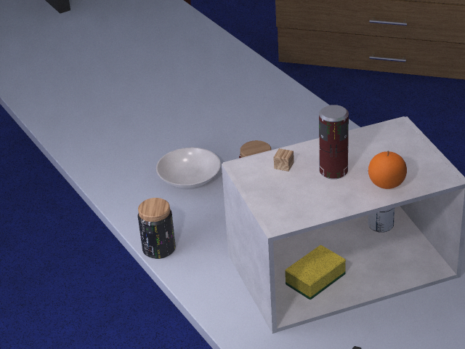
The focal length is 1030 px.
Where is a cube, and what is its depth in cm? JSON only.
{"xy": [283, 160], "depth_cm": 191.7}
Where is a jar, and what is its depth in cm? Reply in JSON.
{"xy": [156, 228], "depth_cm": 204.6}
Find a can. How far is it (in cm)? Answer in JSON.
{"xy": [333, 141], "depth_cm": 184.7}
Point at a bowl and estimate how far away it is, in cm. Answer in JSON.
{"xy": [188, 167], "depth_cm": 234.6}
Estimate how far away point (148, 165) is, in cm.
236.9
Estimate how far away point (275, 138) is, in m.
2.429
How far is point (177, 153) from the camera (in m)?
2.355
